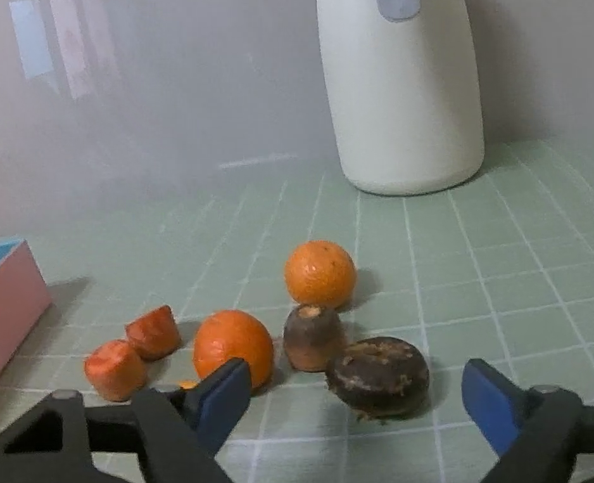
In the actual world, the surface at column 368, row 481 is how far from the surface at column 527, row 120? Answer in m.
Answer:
It's about 0.408 meters.
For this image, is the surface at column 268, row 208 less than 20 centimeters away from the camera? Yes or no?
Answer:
no
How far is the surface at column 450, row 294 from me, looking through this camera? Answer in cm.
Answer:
About 24.0 centimeters.
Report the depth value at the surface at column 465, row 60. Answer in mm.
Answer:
325 millimeters.
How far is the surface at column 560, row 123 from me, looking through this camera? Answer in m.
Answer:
It's about 0.423 meters away.
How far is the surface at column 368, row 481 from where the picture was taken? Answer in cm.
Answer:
15.2 centimeters, roughly.
